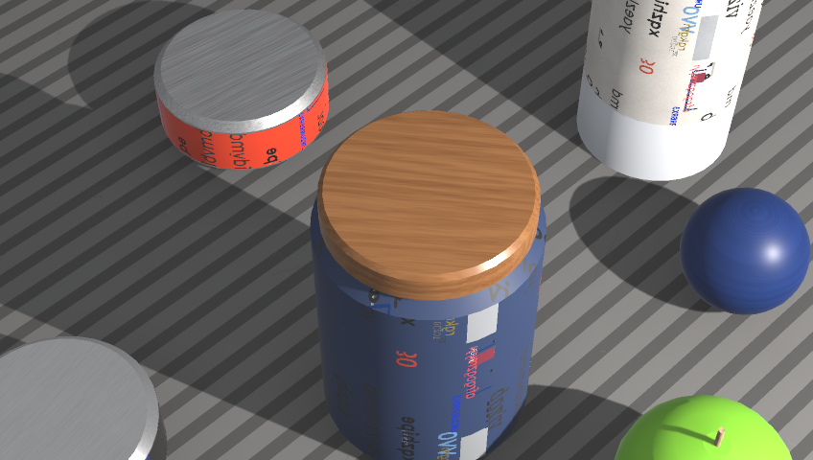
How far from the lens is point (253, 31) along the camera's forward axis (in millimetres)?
716

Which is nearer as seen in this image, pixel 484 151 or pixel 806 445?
pixel 484 151

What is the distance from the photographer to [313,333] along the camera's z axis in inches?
25.39

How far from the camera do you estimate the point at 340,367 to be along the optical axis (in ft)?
1.846

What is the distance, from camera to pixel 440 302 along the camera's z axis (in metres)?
0.508

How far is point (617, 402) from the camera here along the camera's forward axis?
0.623 meters

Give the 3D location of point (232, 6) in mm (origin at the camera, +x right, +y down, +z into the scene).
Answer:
(-94, -122, 778)

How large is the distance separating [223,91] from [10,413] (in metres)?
0.193

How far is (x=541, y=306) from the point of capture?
65.4cm

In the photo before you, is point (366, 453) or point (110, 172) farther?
point (110, 172)

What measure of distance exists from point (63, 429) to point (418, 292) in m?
0.169

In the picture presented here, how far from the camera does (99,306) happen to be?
2.147 feet

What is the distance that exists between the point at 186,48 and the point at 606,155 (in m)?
0.214

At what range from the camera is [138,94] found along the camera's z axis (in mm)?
737

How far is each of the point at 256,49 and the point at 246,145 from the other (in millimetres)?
54

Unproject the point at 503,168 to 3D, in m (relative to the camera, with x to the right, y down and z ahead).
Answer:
(0.036, -0.023, 0.527)

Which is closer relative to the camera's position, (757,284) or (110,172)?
(757,284)
